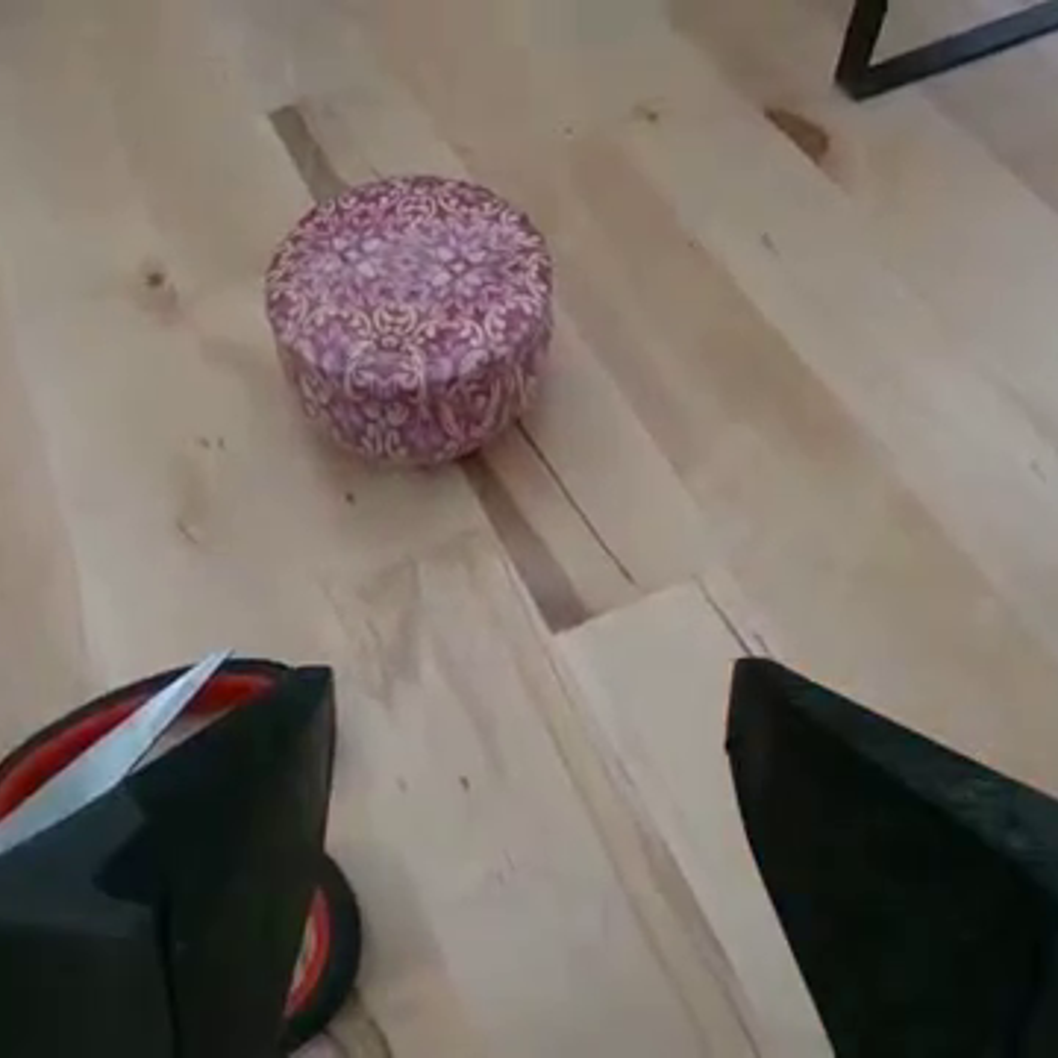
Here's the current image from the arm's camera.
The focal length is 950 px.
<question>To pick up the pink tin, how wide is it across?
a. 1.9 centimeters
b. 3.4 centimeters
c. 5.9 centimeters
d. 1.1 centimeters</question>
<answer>c.</answer>
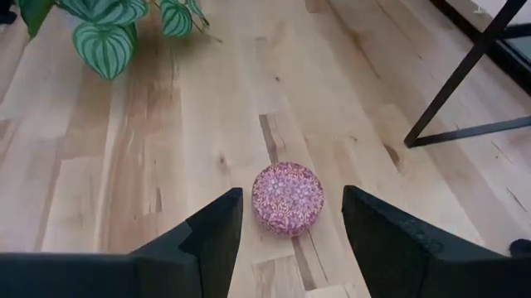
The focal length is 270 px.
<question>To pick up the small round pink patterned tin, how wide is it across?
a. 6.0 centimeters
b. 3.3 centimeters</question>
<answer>a.</answer>
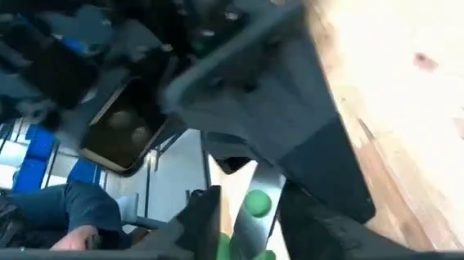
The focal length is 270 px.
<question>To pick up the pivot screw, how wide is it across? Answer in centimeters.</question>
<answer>1.2 centimeters</answer>
